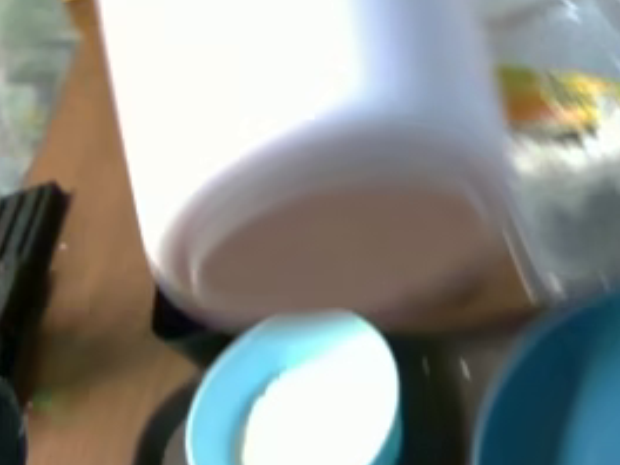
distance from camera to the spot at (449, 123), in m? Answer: 0.118m
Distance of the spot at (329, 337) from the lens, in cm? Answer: 45.9cm
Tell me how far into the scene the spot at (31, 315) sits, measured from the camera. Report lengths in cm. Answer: 63.1cm
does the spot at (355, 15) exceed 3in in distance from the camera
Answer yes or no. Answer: Yes
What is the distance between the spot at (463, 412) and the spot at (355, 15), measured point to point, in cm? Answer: 35.0cm
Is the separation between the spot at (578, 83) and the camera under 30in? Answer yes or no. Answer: Yes
